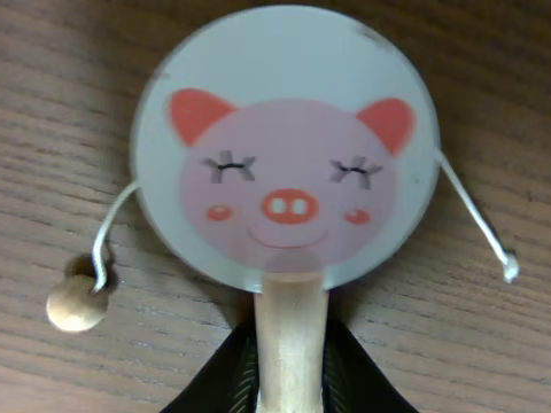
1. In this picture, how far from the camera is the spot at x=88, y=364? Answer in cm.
10.4 centimetres.
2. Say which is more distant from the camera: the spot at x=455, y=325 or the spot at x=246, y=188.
The spot at x=455, y=325.
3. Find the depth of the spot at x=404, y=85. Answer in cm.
6.3 centimetres.
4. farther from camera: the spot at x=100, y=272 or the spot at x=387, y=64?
The spot at x=100, y=272.
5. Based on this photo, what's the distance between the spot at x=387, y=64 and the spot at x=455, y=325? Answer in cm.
6.9 centimetres.
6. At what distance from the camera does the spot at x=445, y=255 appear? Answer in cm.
8.3 centimetres.
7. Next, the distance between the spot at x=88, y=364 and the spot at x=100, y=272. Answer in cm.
3.6 centimetres.
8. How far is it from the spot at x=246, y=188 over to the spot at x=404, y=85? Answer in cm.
3.3 centimetres.
